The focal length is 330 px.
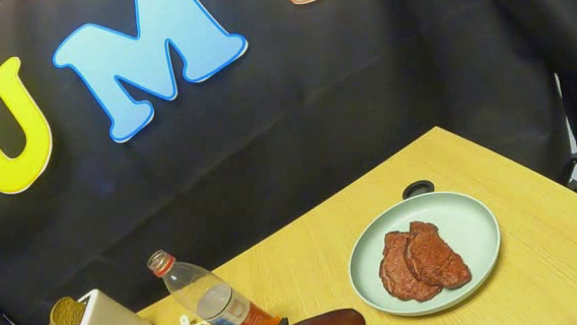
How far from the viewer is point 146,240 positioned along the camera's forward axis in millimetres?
721

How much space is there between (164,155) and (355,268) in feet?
1.579

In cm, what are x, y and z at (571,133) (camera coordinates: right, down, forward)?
(70.8, -9.9, 59.0)

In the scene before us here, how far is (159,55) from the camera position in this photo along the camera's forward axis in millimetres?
626

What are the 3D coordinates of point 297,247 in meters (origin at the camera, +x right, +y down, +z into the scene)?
(0.016, 0.173, 0.572)

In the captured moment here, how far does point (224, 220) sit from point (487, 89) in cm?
69.5

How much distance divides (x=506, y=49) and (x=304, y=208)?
0.649m

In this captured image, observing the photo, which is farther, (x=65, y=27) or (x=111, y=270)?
(x=111, y=270)

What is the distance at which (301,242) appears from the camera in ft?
1.893

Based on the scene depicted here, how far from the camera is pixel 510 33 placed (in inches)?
22.65

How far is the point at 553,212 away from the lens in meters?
0.305

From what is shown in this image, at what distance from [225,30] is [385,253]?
566 mm

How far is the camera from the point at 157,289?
0.761 metres

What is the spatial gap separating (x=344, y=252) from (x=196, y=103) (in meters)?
0.444

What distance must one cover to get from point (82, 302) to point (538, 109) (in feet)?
3.772

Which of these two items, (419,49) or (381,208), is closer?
(381,208)

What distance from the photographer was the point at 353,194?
2.003 feet

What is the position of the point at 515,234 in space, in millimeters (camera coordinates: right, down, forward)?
(279, 96, 322)

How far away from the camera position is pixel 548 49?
51.8 cm

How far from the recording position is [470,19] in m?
0.591

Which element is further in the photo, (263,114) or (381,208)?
(263,114)
